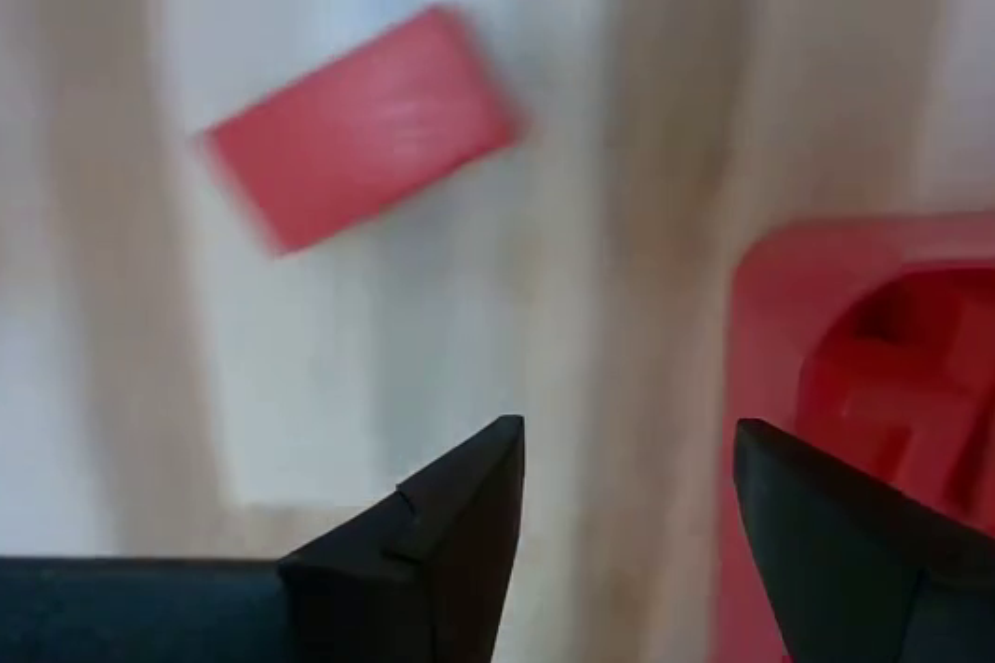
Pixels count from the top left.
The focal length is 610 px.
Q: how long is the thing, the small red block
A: Estimated 5.7 cm.
